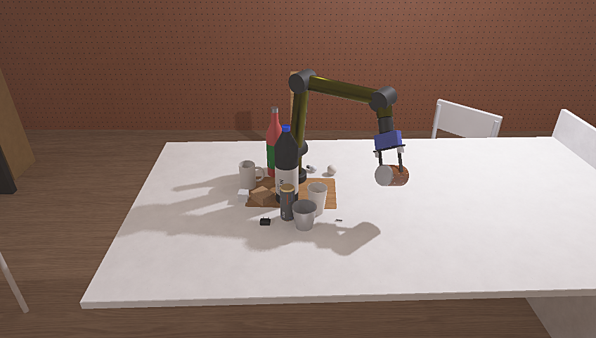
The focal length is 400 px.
(1) Please compare the surface at (568, 294) and the box at (262, 196) and say which is nearer to the camera.
Solution: Of the box at (262, 196) and the surface at (568, 294), the one nearer the lens is the surface at (568, 294).
(2) Depth check: which is nearer the camera, the can at (287, 201) or the surface at (299, 163)?
Solution: Looking at the can at (287, 201) and the surface at (299, 163), what sits nearer the lens is the can at (287, 201).
(3) In three-dimensional space, how far apart are the box at (262, 196) and the cup at (318, 196)?
Solution: A straight line from the box at (262, 196) to the cup at (318, 196) would be 23 cm long.
(4) Could you estimate how far the surface at (241, 258) is from the camera?
Solution: The scene depth at the surface at (241, 258) is 129 cm.
(5) Need the closer of the surface at (525, 336) and the surface at (306, 95) to the camera.
Solution: Of the surface at (306, 95) and the surface at (525, 336), the one nearer the lens is the surface at (306, 95).
(6) please estimate depth for the surface at (187, 267)
Solution: The camera sees the surface at (187, 267) at a depth of 126 cm.
(7) Of the cup at (318, 196) and the surface at (519, 289), which sits deeper in the scene?
Solution: Between the surface at (519, 289) and the cup at (318, 196), the one that lies farther from the camera is the cup at (318, 196).
